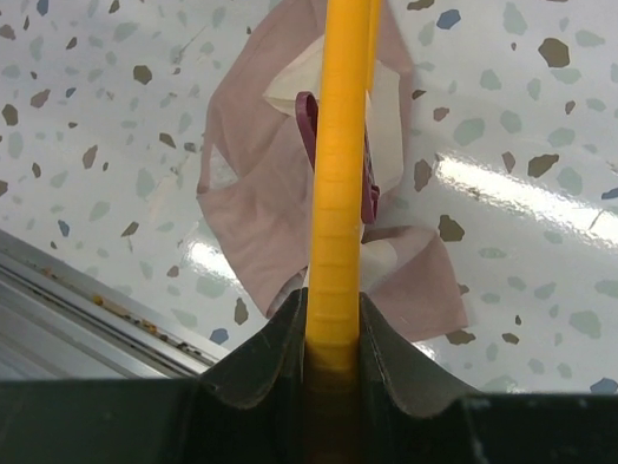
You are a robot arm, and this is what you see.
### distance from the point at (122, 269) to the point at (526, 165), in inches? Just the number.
12.1

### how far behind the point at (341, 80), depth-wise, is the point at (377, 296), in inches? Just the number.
8.0

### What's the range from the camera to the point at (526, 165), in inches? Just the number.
11.3

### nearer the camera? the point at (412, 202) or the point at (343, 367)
point at (343, 367)

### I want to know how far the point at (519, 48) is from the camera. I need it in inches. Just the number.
11.4

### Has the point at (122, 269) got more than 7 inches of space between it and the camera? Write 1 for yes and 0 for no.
1

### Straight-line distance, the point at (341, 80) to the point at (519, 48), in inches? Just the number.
9.5

